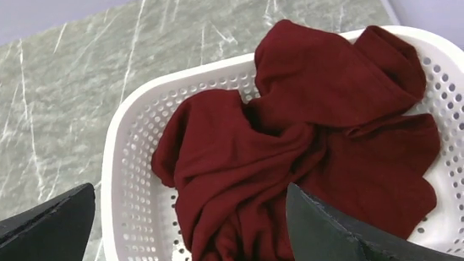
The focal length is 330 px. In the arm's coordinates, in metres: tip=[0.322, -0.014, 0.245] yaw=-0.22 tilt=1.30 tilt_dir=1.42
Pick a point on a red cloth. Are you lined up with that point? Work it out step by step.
Red cloth: pixel (325, 129)
Going straight down, the gripper lands at: (247, 248)
Offset right in the image ~ 0.086 m
Offset up in the image ~ 0.120 m
Image right, in the arm's axes = (cos(yaw), sin(yaw)) = (cos(-0.22), sin(-0.22)) = (0.976, -0.218)
Image up, in the arm's axes = (-sin(yaw), cos(yaw)) = (0.218, 0.976)
Move = offset right * image right + offset up * image up = 0.086 * (0.976, -0.218) + 0.120 * (0.218, 0.976) = (0.110, 0.098) m
Target = tip + move = (0.322, -0.014) + (0.110, 0.098) = (0.432, 0.084) m
Distance to move = sqrt(0.110**2 + 0.098**2) = 0.147 m
Lined up (within 0.02 m)? 0.147 >= 0.02, so no
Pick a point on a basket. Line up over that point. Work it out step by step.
Basket: pixel (147, 256)
Going straight down, the gripper lands at: (247, 248)
Offset right in the image ~ -0.107 m
Offset up in the image ~ -0.002 m
Image right, in the arm's axes = (cos(yaw), sin(yaw)) = (cos(-0.22), sin(-0.22)) = (0.976, -0.218)
Image up, in the arm's axes = (-sin(yaw), cos(yaw)) = (0.218, 0.976)
Move = offset right * image right + offset up * image up = -0.107 * (0.976, -0.218) + (-0.002) * (0.218, 0.976) = (-0.105, 0.021) m
Target = tip + move = (0.322, -0.014) + (-0.105, 0.021) = (0.217, 0.007) m
Distance to move = sqrt((-0.105)**2 + 0.021**2) = 0.107 m
Already lined up (within 0.02 m)? 0.107 >= 0.02, so no
